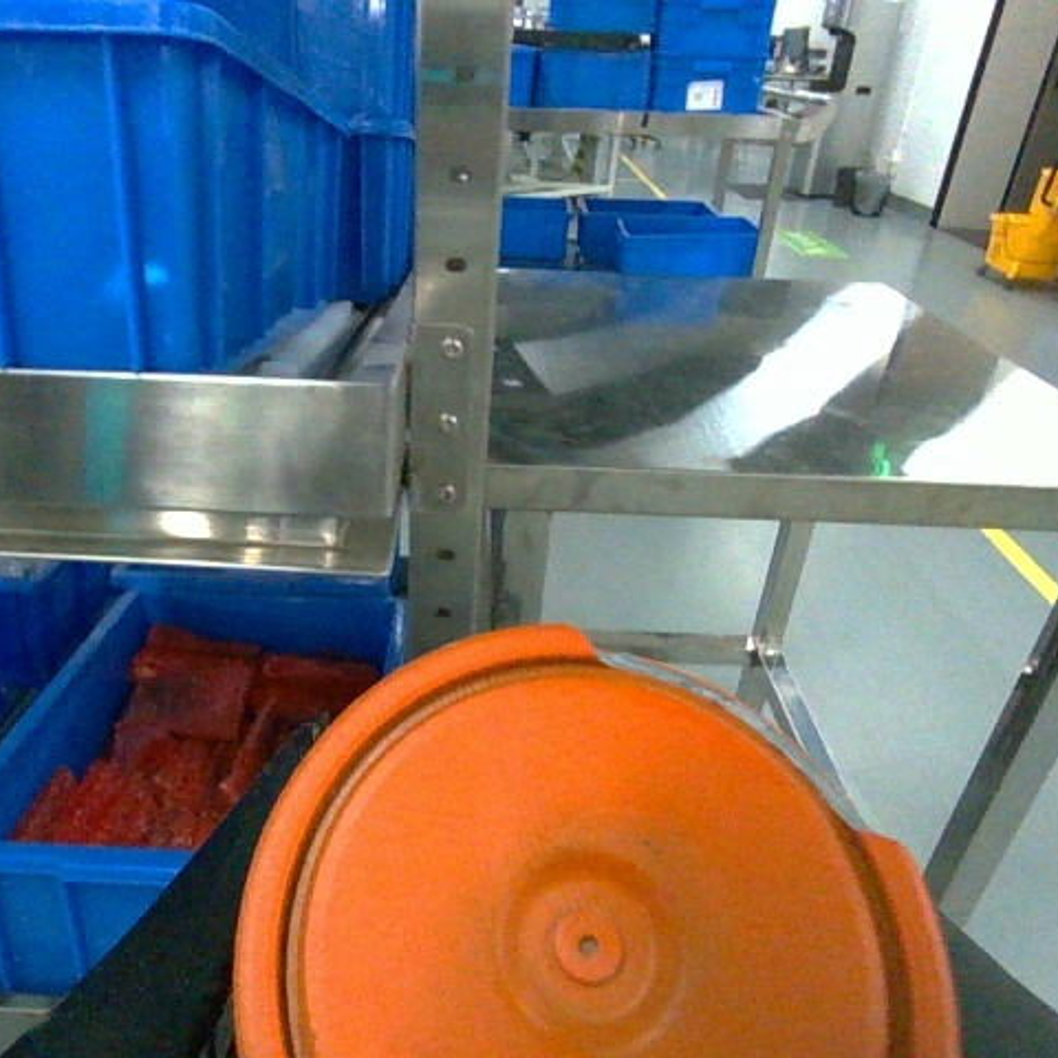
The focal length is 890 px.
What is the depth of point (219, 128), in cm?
41.6
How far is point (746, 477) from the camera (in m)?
0.667
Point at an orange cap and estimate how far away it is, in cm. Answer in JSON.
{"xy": [589, 873], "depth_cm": 6.6}
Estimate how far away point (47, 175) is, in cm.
39.2
